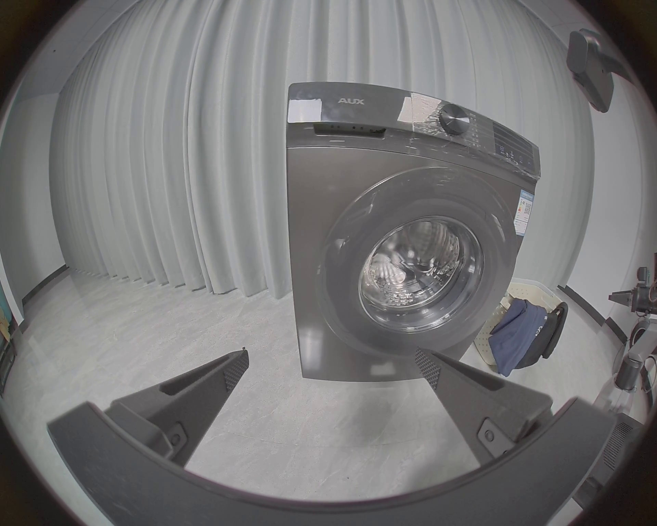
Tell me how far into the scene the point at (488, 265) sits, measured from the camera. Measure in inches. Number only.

12.6

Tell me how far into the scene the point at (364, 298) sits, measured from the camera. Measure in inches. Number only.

15.6

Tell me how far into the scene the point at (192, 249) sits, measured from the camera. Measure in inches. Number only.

35.6

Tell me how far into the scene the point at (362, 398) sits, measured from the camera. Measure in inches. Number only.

20.8

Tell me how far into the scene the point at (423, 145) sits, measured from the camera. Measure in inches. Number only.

9.8

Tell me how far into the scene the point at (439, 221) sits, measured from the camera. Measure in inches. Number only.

12.3

